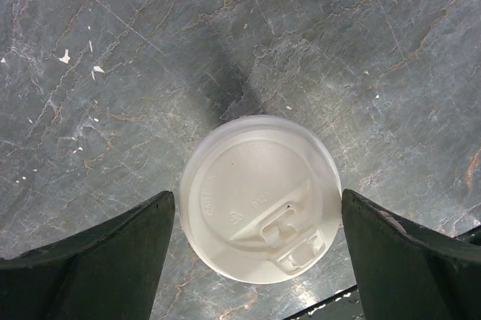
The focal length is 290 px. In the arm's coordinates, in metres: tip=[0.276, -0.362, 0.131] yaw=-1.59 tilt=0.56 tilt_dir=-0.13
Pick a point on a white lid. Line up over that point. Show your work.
White lid: pixel (260, 186)
Spot straight below the gripper: (256, 196)
Gap right in the image ≈ 0.002 m
Gap up in the image ≈ 0.008 m
Image right, in the arm's axes = (cos(yaw), sin(yaw)) = (cos(-1.59), sin(-1.59)) = (-0.019, -1.000)
Image up, in the arm's axes = (-sin(yaw), cos(yaw)) = (1.000, -0.019)
Move = gap right × image right + gap up × image up = 0.002 × (-0.019, -1.000) + 0.008 × (1.000, -0.019) = (0.008, -0.002) m
New position = tip + move = (0.276, -0.362) + (0.008, -0.002) = (0.284, -0.364) m
Length of the move = √(0.008² + (-0.002)²) = 0.008 m
Lined up to begin with (within 0.02 m)? 0.008 < 0.02, so yes
